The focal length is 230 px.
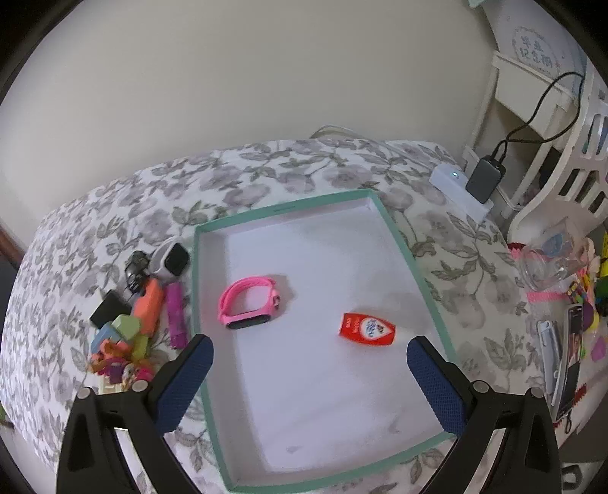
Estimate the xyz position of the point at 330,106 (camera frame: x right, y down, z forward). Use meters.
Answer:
(0.043, -0.311, 0.371)

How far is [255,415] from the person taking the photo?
7.10 inches

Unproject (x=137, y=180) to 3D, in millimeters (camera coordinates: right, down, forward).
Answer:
(-370, -189, 382)

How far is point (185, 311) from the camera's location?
9.32 inches

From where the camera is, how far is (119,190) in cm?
37.5

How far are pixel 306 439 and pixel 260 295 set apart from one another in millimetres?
152

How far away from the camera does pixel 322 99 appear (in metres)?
0.358

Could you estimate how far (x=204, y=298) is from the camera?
24.2 centimetres

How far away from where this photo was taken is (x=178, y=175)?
370 mm

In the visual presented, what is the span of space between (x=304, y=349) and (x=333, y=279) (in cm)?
8.0

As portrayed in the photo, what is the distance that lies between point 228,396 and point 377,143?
46.7 centimetres

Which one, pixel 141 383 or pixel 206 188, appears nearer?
pixel 141 383

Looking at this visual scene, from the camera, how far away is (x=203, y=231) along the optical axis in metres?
0.267

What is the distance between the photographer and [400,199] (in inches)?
12.34

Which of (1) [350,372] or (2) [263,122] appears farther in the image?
(2) [263,122]

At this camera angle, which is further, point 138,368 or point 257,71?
point 257,71

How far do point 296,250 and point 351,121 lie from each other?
0.320 metres
